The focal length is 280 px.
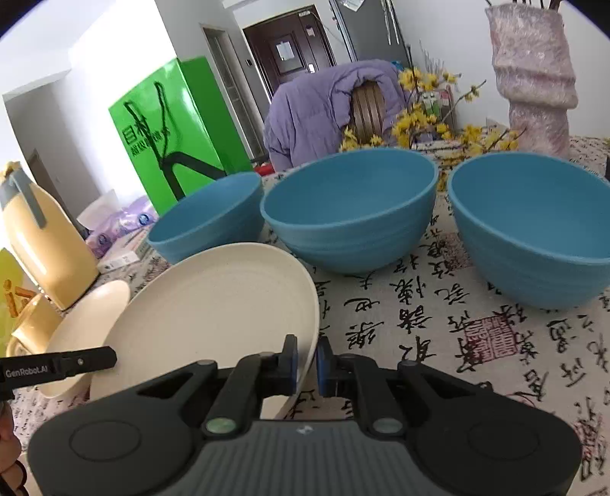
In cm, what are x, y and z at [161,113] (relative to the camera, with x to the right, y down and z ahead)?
(-22.4, -25.2, 34.6)

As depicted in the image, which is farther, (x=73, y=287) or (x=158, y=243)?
(x=73, y=287)

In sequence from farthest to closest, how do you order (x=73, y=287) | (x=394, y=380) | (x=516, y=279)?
(x=73, y=287), (x=516, y=279), (x=394, y=380)

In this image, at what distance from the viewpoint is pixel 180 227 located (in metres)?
0.355

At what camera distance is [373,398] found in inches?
2.65

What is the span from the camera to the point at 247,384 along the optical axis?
2.96 inches

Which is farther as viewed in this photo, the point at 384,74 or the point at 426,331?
the point at 384,74

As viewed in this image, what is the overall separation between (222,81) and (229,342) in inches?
143.48

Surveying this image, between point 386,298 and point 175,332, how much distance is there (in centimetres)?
17.5

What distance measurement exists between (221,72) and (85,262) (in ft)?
11.311

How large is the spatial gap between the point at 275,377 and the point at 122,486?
0.063 m

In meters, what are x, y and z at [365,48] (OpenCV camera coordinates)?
(0.589, -2.242, 2.091)

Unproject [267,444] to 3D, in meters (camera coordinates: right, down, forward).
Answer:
(-0.008, 0.034, 0.050)

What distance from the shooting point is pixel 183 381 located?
0.078 metres

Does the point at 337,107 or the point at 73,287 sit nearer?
the point at 73,287

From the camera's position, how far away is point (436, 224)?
0.262m

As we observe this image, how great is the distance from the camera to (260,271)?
218mm

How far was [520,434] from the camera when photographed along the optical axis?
0.042 metres

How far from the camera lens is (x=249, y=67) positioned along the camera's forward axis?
3484 mm

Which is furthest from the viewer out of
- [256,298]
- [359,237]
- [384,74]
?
[384,74]

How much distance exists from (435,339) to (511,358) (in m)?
0.055

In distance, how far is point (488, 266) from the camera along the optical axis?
0.485 ft

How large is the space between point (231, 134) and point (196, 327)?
1.178 feet
